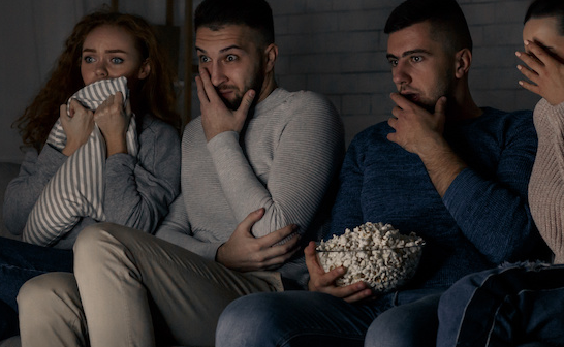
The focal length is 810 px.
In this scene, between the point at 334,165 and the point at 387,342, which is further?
the point at 334,165

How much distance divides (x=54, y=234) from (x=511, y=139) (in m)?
1.31

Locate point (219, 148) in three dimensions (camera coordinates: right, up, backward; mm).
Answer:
(-170, 69, -2192)

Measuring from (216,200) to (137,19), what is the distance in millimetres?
724

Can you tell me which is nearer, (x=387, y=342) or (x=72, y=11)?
(x=387, y=342)

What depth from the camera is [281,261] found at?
207 centimetres

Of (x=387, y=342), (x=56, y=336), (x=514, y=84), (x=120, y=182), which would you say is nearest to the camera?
(x=387, y=342)

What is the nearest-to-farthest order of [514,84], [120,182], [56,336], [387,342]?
[387,342]
[56,336]
[120,182]
[514,84]

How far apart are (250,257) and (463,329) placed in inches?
30.1

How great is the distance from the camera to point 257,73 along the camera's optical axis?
7.69ft

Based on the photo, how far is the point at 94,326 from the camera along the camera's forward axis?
180 centimetres

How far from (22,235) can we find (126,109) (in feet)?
1.69

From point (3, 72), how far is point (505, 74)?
2.49m

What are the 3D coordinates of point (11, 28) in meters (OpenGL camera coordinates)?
(-1.37, 0.74, -4.10)

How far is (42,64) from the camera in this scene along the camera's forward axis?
406 cm

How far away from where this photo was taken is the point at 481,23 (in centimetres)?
381

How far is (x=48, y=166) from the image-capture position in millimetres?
2470

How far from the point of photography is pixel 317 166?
6.97ft

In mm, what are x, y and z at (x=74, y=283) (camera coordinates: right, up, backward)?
(-501, -266, -1972)

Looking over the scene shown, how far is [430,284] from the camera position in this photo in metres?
1.91

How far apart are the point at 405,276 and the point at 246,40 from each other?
90 cm

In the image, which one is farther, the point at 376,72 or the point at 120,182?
the point at 376,72

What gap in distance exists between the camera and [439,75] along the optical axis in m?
2.11
